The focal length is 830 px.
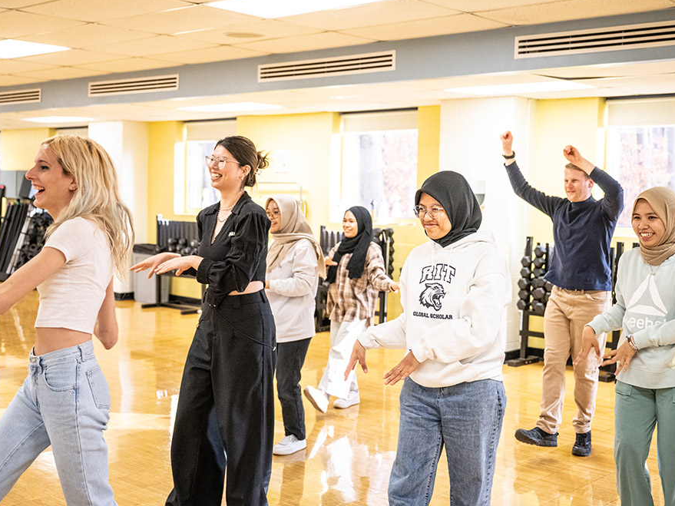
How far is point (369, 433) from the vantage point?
5.31m

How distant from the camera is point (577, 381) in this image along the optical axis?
489 centimetres

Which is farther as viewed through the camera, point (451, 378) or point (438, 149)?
point (438, 149)

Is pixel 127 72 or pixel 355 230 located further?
pixel 127 72

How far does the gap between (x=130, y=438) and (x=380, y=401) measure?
1922 mm

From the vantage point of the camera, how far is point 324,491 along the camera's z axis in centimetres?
420

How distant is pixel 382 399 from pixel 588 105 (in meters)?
3.53

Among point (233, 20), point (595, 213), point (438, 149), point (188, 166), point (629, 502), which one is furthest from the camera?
point (188, 166)

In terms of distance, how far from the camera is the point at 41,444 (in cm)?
257

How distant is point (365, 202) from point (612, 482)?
569 centimetres

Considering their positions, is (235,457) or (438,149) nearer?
(235,457)

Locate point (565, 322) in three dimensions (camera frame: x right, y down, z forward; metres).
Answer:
(1.37, 0.42, 4.98)

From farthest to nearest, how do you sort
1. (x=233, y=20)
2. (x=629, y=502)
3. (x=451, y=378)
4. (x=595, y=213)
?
(x=233, y=20), (x=595, y=213), (x=629, y=502), (x=451, y=378)

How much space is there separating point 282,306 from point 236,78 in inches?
144

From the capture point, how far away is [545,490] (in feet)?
14.1

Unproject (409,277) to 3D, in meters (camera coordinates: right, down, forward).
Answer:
(0.25, 0.09, 2.89)

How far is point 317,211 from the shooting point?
9969 millimetres

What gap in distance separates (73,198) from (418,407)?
131 cm

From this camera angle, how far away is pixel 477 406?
2.71 m

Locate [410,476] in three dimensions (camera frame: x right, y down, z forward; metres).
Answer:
(0.24, 0.74, 2.76)

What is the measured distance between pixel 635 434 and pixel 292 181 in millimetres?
7347

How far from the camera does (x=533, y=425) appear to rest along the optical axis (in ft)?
18.3

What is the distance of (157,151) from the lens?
11.8m
